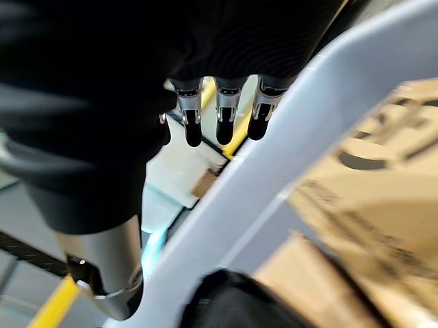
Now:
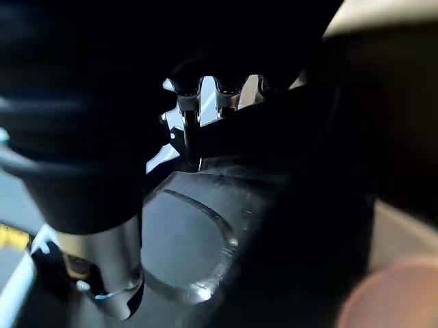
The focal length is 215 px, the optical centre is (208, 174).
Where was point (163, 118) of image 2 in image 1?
on the gripper
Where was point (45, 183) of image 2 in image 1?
on the gripper
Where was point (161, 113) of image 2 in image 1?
on the gripper
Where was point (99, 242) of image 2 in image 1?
on the gripper
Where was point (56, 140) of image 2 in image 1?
on the gripper
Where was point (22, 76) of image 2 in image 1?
on the gripper
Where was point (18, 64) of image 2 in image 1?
on the gripper
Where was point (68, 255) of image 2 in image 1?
on the gripper
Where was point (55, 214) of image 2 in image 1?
on the gripper
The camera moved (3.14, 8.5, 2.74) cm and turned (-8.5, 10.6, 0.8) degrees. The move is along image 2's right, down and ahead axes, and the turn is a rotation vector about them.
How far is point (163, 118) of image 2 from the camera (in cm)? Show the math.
Match in image 1: it moves with the camera, so can't triangulate
Depth by eye ≈ 7.1 cm
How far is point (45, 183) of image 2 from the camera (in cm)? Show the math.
Match in image 1: it moves with the camera, so can't triangulate
Depth by eye ≈ 5.2 cm
